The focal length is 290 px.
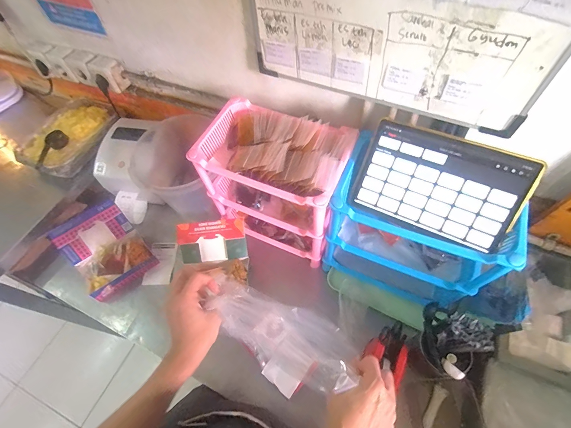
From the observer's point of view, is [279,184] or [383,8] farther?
[279,184]

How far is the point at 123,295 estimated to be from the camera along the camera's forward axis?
0.81 m

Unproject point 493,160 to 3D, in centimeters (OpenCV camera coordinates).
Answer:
(33.3, -8.6, 46.1)

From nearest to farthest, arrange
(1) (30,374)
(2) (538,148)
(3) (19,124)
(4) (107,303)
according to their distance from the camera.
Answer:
(2) (538,148)
(4) (107,303)
(3) (19,124)
(1) (30,374)

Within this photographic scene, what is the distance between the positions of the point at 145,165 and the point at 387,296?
2.524ft

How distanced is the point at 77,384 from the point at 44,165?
1345 mm

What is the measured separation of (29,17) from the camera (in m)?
0.88

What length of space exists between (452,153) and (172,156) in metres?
0.77

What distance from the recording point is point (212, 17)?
62.1 centimetres

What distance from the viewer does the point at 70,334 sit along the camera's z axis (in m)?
1.61

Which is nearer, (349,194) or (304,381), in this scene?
(349,194)

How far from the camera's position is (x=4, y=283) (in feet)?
2.62

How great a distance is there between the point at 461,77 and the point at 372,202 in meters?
0.24

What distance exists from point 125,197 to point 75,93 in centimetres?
58.6

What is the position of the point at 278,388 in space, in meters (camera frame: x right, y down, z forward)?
(-0.014, 0.375, 0.616)

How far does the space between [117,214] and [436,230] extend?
2.724ft

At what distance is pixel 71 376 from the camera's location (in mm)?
1576

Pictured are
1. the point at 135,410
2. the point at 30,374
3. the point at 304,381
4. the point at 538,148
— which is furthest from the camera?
the point at 30,374

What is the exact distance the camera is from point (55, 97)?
1.16 metres

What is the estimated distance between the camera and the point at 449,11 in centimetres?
40.2

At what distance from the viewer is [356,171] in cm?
55.0

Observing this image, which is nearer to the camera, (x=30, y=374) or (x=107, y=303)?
(x=107, y=303)

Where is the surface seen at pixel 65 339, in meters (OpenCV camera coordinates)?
(-1.220, 0.698, 1.595)
